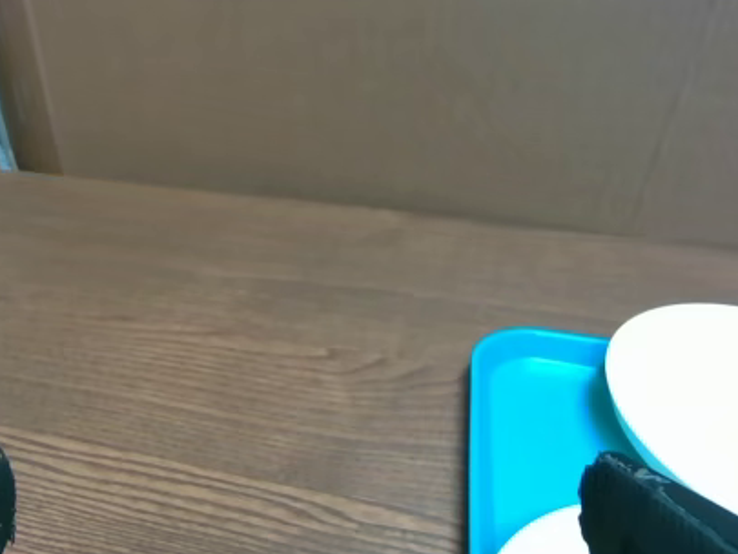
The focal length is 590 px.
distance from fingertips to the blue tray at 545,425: 289 mm
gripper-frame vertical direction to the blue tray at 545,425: down
